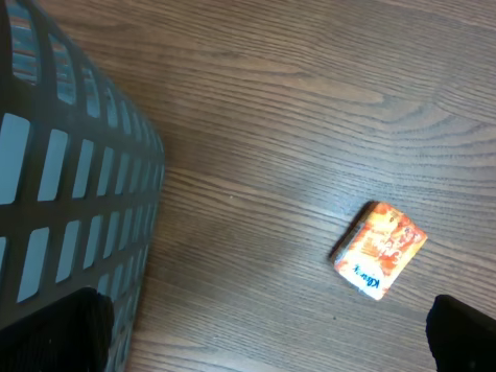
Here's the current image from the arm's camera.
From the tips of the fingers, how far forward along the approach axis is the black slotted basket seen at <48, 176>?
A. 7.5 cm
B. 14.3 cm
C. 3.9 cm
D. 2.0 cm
C. 3.9 cm
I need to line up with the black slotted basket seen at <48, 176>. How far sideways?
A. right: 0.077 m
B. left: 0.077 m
B. left: 0.077 m
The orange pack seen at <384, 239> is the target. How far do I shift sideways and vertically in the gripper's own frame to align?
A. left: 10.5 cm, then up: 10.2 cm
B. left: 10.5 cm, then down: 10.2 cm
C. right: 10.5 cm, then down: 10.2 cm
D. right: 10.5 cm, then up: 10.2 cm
C. right: 10.5 cm, then down: 10.2 cm
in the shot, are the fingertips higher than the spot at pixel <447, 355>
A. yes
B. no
A. yes
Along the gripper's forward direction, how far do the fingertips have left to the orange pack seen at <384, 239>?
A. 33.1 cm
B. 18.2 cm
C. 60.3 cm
B. 18.2 cm
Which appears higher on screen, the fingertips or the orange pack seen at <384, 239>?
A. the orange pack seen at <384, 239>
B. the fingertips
A. the orange pack seen at <384, 239>
